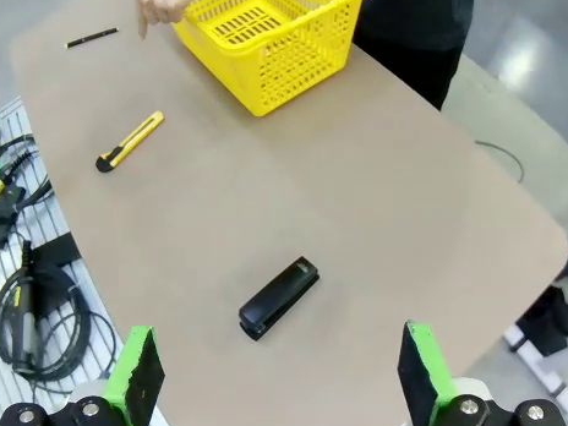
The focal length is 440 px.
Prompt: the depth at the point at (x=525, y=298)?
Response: Around 53.9 centimeters.

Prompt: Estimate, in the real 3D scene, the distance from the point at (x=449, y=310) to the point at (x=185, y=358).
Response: Around 34.9 centimeters.

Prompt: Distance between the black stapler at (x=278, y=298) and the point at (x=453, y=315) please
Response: Around 22.9 centimeters.

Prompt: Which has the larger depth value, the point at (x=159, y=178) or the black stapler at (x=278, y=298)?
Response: The point at (x=159, y=178).

